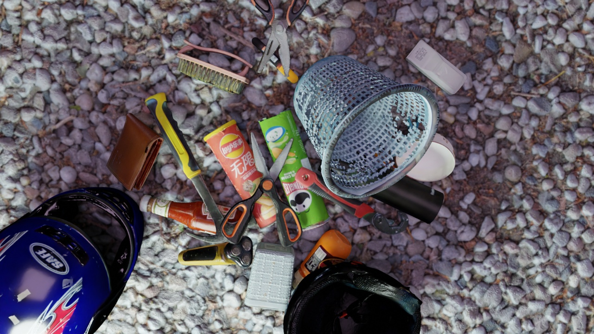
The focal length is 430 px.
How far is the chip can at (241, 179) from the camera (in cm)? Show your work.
Edges: (216, 128), (274, 222)
Physical size parallel to the image plane ≈ 21.8 cm
Size in pixels = √((274 − 216)² + (222 − 128)²) = 110 px
Depth = focal length × physical size / size in pixels = 430 × 21.8 / 110 = 85.2 cm
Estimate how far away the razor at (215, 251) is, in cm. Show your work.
Edges: (178, 255), (253, 255)
Physical size parallel to the image plane ≈ 14.8 cm
Size in pixels = 253 − 178 = 75 px
Depth = focal length × physical size / size in pixels = 430 × 14.8 / 75 = 84.9 cm
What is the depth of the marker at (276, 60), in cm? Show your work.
Edges: (252, 39), (297, 81)
Physical size parallel to the image plane ≈ 12.5 cm
Size in pixels = √((297 − 252)² + (81 − 39)²) = 62 px
Depth = focal length × physical size / size in pixels = 430 × 12.5 / 62 = 86.7 cm
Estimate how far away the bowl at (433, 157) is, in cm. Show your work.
Edges: (445, 137), (415, 179)
Physical size parallel to the image plane ≈ 10.3 cm
Size in pixels = √((445 − 415)² + (179 − 137)²) = 52 px
Depth = focal length × physical size / size in pixels = 430 × 10.3 / 52 = 85.2 cm
